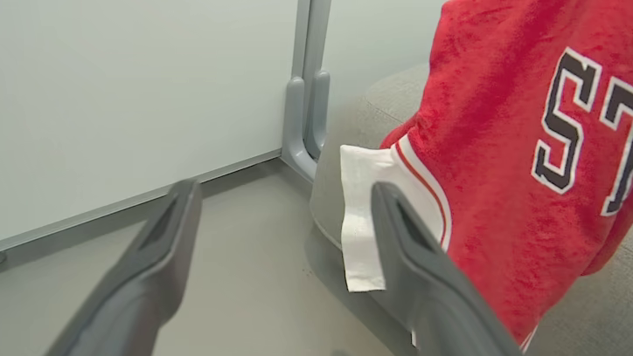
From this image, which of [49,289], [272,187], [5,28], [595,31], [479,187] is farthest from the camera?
[272,187]

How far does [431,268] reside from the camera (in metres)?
0.094

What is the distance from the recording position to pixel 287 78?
2.822ft

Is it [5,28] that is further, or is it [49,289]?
[49,289]

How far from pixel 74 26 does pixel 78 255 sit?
0.405m

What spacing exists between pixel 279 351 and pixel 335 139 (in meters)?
0.332

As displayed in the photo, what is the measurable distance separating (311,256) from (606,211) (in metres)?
0.602

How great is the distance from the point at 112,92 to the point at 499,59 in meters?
0.559

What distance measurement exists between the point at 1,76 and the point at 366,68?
71.3cm

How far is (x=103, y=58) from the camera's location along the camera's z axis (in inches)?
23.82

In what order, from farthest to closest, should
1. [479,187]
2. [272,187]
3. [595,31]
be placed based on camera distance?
[272,187], [479,187], [595,31]

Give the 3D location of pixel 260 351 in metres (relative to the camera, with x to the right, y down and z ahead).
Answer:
(-0.084, 0.265, 0.632)

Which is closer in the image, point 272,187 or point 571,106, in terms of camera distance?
point 571,106

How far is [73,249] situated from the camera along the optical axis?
0.743 m

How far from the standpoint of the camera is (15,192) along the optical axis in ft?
1.994

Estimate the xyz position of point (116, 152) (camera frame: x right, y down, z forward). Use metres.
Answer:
(-0.334, -0.044, 0.690)

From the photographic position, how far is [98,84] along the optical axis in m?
0.618

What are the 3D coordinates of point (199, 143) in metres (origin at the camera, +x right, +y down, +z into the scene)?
(-0.220, -0.066, 0.797)

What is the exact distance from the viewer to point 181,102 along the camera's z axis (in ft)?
2.381

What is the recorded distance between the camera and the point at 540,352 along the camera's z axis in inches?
17.50

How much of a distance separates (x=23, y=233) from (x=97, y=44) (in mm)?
334

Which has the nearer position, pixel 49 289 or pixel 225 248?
pixel 49 289

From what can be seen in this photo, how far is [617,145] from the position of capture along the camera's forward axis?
0.241 meters
